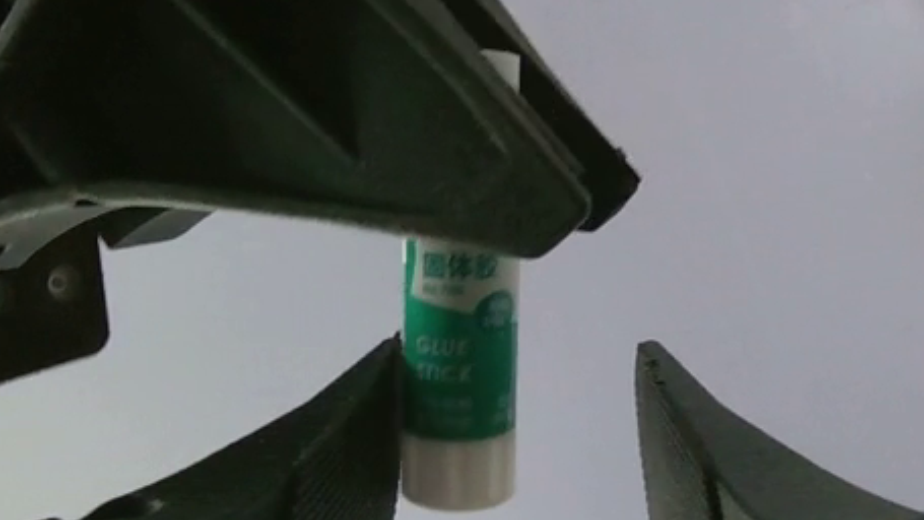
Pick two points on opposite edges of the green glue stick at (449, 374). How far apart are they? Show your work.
Physical size ≈ 1.7 cm
Edge pixels: (409, 374), (515, 375)
Size in pixels = √((515 - 409)² + (375 - 374)²) = 106 px
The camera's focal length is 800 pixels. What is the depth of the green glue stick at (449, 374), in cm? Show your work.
Distance = focal length · physical size / size in pixels = 800 · 1.7 / 106 = 12.8 cm
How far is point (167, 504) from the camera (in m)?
0.076
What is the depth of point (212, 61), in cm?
12.4
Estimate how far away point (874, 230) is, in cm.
75.6
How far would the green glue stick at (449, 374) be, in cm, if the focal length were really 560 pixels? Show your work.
Distance = focal length · physical size / size in pixels = 560 · 1.7 / 106 = 9.0 cm
